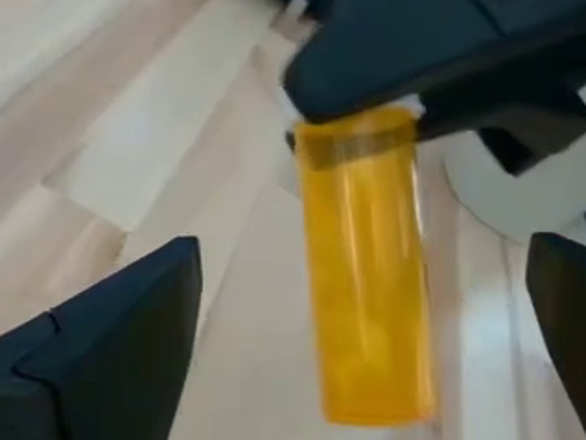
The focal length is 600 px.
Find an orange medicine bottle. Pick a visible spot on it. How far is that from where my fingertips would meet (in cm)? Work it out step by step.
Where the fingertips would meet: at (365, 262), depth ≈ 11.0 cm
Orange medicine bottle: at (354, 151), depth ≈ 10.7 cm
Ahead = object depth - fingertip depth = 10.7 - 11.0 = -0.3 cm
Right of the fingertips ≈ -0.2 cm
Down from the fingertips ≈ -2.0 cm
Distance = sqrt(ahead^2 + right^2 + down^2) = sqrt((-0.3)^2 + (-0.2)^2 + (-2.0)^2) = 2.0 cm
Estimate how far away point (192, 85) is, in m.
0.350
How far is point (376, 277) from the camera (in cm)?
10.3
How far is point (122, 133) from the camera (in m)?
0.294
